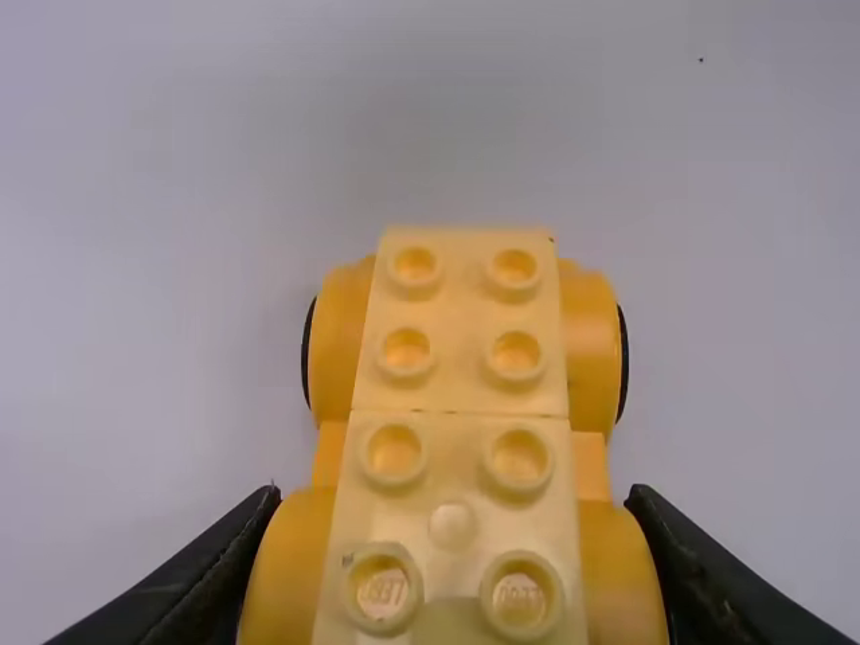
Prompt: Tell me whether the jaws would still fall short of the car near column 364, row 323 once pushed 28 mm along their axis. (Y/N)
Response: N

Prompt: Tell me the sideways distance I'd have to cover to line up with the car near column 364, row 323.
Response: Left by 14 mm

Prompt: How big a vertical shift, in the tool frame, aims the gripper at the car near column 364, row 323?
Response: Up by 34 mm

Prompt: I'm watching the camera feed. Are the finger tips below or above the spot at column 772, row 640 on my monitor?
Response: Above

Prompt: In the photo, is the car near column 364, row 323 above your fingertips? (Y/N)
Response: Y

